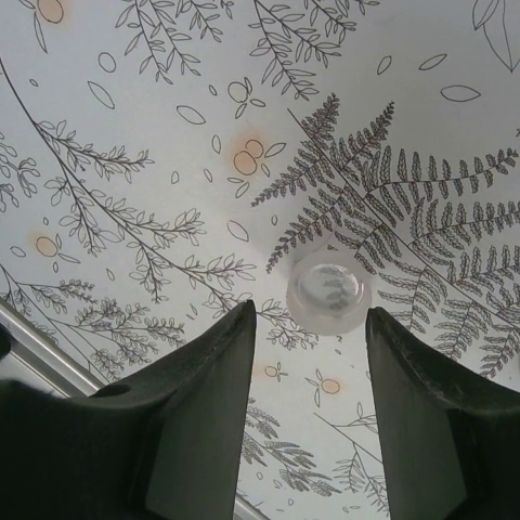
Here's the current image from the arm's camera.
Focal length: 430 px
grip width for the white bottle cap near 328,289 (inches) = 1.4
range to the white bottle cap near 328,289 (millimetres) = 173
